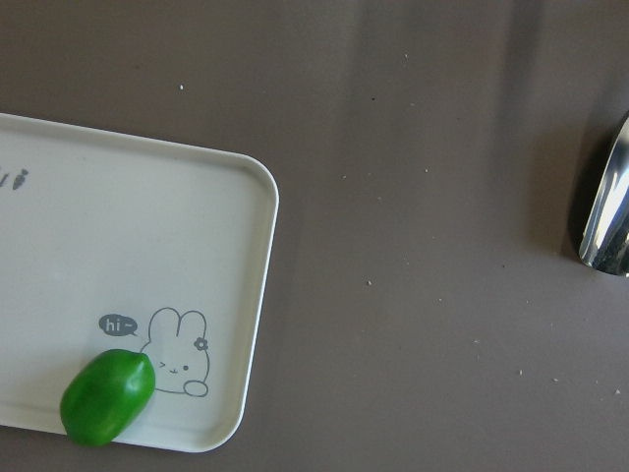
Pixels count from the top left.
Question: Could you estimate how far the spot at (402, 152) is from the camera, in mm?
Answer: 359 mm

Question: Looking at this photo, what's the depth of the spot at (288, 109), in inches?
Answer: 14.0 in

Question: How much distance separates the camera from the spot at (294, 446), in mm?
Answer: 345 mm

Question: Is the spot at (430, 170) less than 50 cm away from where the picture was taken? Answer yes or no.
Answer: yes

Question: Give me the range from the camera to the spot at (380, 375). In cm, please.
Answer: 35.1 cm

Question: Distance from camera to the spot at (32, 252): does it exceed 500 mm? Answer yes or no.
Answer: no

